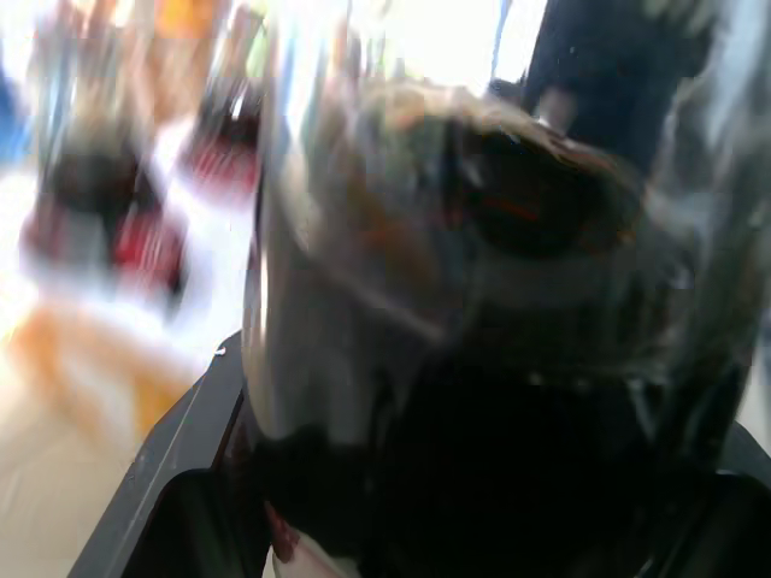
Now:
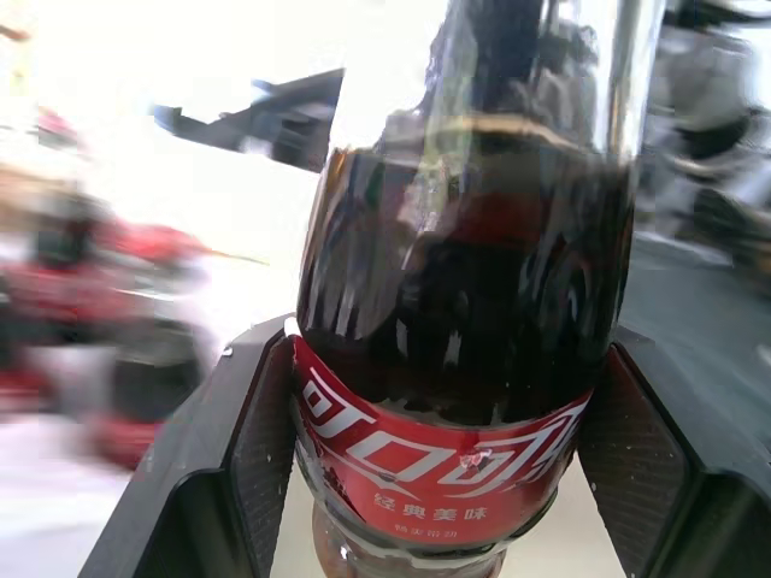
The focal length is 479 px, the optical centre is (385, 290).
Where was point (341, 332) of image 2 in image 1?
moved
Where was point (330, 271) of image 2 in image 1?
moved
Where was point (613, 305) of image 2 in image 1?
on the gripper
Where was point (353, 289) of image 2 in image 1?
moved
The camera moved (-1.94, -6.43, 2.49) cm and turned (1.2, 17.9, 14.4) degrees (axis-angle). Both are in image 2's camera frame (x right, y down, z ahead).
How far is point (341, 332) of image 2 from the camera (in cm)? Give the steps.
Match in image 1: it moved, so can't triangulate
Depth ≈ 6.6 cm
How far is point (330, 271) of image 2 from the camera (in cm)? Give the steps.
Match in image 1: it moved, so can't triangulate
Depth ≈ 6.7 cm
